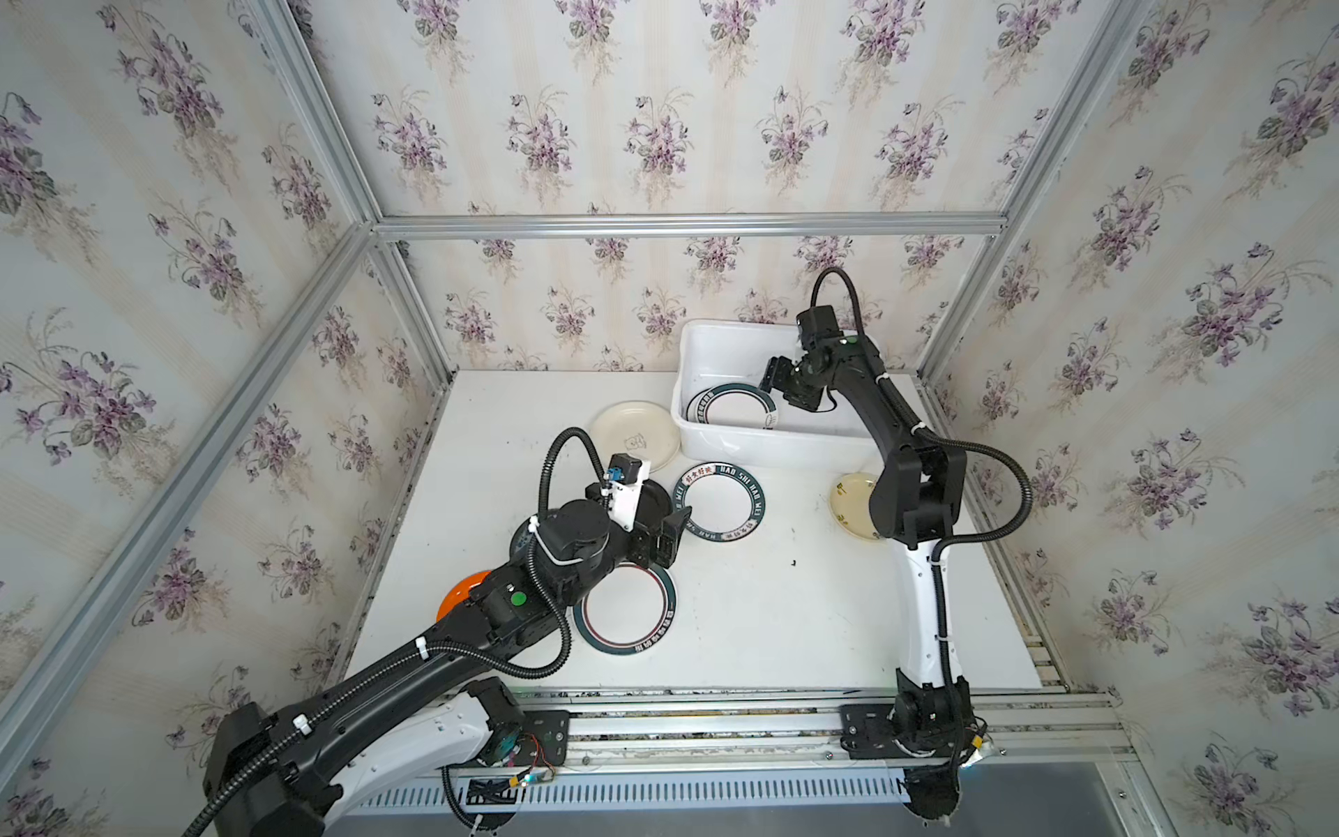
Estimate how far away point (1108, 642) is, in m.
0.791
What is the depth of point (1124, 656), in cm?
76.8
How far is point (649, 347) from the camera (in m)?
1.240
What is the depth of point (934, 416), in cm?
120.2
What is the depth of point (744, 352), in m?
1.152
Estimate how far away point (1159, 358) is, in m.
0.720
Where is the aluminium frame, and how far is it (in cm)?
(999, 224), 98.8 cm
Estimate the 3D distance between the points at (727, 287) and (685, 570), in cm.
61.9
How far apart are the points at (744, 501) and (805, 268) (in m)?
0.521
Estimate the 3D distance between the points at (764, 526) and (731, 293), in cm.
52.0
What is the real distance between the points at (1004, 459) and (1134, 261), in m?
0.489
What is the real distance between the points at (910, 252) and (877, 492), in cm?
64.9
